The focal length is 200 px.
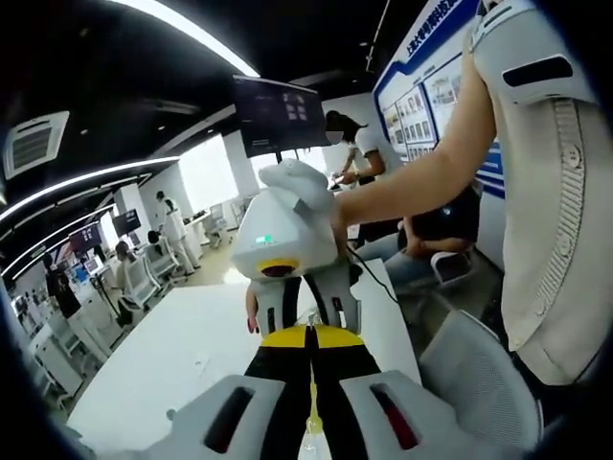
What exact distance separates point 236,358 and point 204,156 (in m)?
5.62

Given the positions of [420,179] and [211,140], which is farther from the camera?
[211,140]

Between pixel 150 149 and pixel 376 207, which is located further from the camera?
pixel 150 149

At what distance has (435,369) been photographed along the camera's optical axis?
0.894 feet

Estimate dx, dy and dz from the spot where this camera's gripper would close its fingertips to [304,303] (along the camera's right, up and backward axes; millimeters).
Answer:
(-20, -199, -537)

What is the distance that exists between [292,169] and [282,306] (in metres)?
0.12

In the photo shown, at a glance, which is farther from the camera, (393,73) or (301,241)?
(393,73)

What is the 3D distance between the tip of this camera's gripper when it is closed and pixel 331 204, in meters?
0.07

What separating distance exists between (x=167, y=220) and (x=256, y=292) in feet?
11.80

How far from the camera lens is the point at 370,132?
1.38 metres

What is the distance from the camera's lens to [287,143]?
32.30 inches

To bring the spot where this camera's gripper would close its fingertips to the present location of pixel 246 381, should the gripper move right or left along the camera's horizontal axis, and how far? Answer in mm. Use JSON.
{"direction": "left", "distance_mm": 18}

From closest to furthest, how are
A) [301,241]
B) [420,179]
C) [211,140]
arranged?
[301,241] → [420,179] → [211,140]

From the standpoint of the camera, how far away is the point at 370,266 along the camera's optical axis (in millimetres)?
757

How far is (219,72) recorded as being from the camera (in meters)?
2.12

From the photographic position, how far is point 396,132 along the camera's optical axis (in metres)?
3.26

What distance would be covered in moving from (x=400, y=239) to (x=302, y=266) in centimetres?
128.6

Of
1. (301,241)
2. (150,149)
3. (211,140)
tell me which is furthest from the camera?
(211,140)

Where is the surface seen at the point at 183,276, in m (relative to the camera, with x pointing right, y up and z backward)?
(-2.338, -0.850, -3.128)

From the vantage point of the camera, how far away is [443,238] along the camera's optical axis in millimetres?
925

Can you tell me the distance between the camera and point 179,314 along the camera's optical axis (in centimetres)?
73.1

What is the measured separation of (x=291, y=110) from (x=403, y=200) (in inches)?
32.17

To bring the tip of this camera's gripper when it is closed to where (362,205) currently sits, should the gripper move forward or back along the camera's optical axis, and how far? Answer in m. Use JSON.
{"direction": "forward", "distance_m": 0.111}

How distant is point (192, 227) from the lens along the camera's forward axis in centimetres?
406.0

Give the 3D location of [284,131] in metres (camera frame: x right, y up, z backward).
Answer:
(-0.112, 0.426, -0.803)

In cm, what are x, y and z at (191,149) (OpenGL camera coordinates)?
(-339.7, 227.1, -470.9)

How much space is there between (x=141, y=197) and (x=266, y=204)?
7.42 m
